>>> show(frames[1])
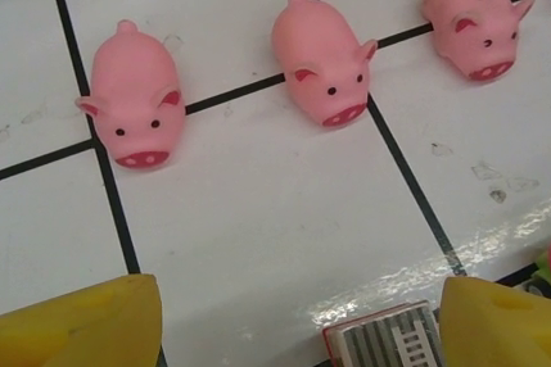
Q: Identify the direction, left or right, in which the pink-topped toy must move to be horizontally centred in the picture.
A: Right.
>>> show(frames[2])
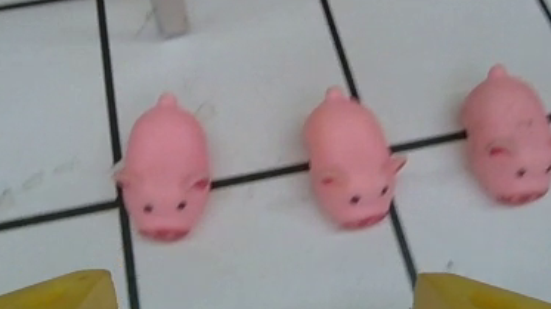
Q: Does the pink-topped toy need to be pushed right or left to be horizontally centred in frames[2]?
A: Right.
